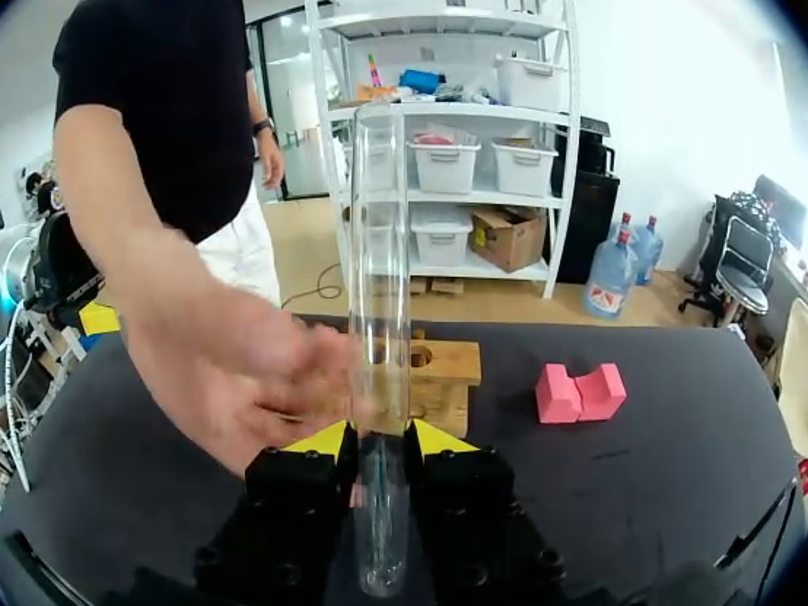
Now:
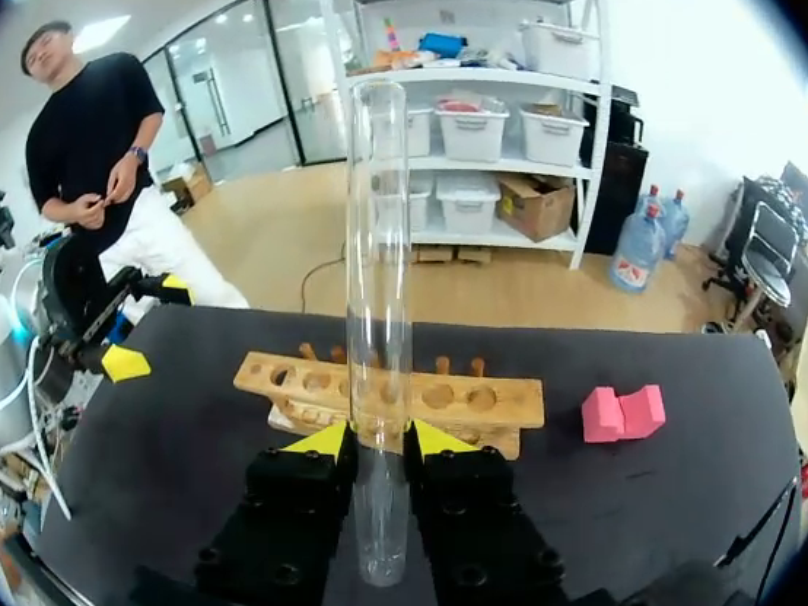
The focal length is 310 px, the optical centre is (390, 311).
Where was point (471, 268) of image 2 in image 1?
[445, 299]
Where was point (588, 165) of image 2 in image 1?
[559, 195]
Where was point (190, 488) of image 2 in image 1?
[145, 463]
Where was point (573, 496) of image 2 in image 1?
[532, 475]
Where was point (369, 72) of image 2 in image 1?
[350, 106]
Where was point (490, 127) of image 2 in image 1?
[463, 159]
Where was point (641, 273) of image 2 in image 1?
[614, 298]
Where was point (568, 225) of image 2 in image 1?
[540, 255]
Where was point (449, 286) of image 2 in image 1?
[425, 316]
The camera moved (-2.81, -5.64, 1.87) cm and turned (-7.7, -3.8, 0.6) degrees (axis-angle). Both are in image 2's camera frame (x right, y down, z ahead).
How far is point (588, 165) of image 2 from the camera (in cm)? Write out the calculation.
Match in image 1: (559, 195)
Lens distortion: too large to triangulate
Depth by eye: about 113.3 cm
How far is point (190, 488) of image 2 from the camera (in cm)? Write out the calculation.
Match in image 1: (145, 463)
Lens distortion: too large to triangulate
Depth by eye: about 23.4 cm
